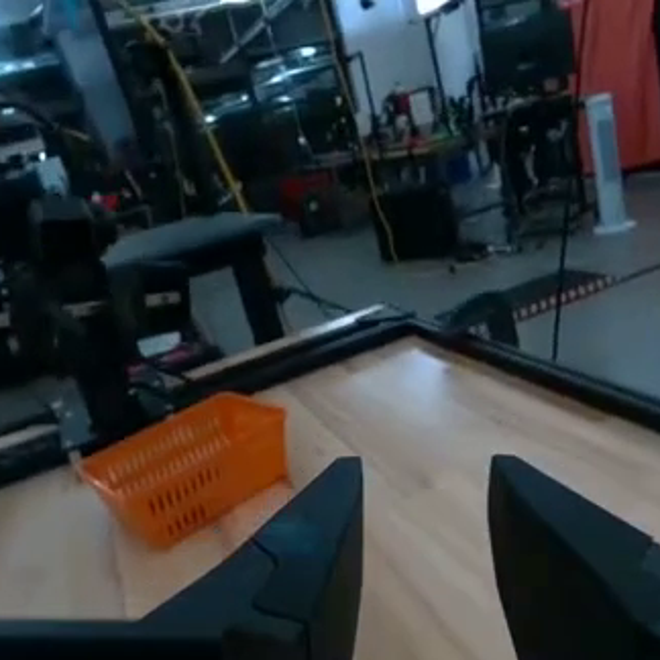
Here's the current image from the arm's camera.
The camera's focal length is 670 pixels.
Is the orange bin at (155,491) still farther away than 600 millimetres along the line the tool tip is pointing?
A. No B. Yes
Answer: A. No
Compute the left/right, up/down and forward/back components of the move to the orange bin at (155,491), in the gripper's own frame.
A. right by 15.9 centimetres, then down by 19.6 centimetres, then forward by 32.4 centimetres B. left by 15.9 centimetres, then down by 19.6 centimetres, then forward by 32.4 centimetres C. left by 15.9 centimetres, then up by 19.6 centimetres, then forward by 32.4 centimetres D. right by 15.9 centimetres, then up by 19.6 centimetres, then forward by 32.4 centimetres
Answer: B. left by 15.9 centimetres, then down by 19.6 centimetres, then forward by 32.4 centimetres
